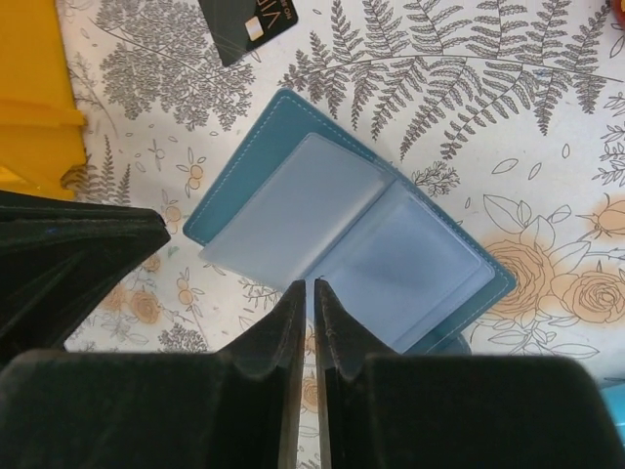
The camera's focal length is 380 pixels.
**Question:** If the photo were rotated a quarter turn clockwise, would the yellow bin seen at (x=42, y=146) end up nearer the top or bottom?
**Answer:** Top.

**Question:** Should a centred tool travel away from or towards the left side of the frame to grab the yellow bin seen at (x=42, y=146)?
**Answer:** Towards.

